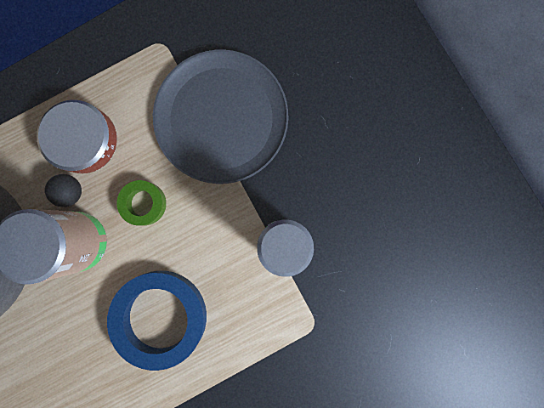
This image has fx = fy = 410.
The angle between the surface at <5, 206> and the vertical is 6 degrees.
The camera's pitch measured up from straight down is 3 degrees.
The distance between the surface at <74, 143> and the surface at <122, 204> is 0.09 m.
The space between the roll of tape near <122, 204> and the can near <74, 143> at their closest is 0.04 m.
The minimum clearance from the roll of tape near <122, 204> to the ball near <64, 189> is 0.05 m.
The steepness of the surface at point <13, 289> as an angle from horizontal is 84 degrees.
